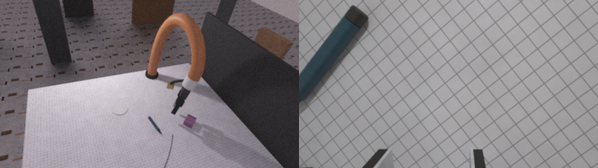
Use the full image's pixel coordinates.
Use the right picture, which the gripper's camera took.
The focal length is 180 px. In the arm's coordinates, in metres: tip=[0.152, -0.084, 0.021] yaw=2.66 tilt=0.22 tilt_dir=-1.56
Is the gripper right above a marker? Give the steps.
Marker: pixel (326, 55)
Where the gripper would land: (443, 146)
Gap right in the image ≈ -0.098 m
Gap up in the image ≈ 0.079 m
Image right, in the arm's axes = (cos(yaw), sin(yaw)) = (cos(2.66), sin(2.66)) = (-0.886, 0.463)
Image up, in the arm's axes = (-sin(yaw), cos(yaw)) = (-0.463, -0.886)
Move = gap right × image right + gap up × image up = -0.098 × (-0.886, 0.463) + 0.079 × (-0.463, -0.886) = (0.050, -0.115) m
Target = tip + move = (0.152, -0.084) + (0.050, -0.115) = (0.202, -0.199) m
Length of the move = √(0.050² + (-0.115)²) = 0.125 m
Lined up (within 0.02 m)? 0.125 ≥ 0.02, so no
